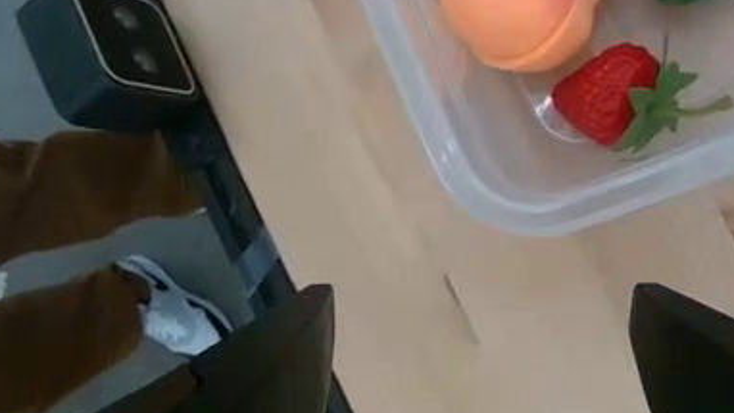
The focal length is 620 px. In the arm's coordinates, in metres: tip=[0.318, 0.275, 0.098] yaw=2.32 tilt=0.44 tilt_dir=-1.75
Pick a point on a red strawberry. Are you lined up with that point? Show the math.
Red strawberry: at (611, 95)
Where the gripper would land: (551, 249)
Gap right in the picture ≈ 0.020 m
Gap up in the picture ≈ 0.050 m
Picture right, in the arm's axes = (cos(yaw), sin(yaw)) = (cos(2.32), sin(2.32)) = (-0.681, 0.732)
Picture up, in the arm's axes = (-sin(yaw), cos(yaw)) = (-0.732, -0.681)
Move = gap right * picture right + gap up * picture up = 0.020 * (-0.681, 0.732) + 0.050 * (-0.732, -0.681) = (-0.050, -0.019) m
Goal = tip + move = (0.318, 0.275) + (-0.050, -0.019) = (0.268, 0.256) m
Length of the move = sqrt((-0.050)^2 + (-0.019)^2) = 0.053 m
Lined up (within 0.02 m)? 0.053 >= 0.02, so no
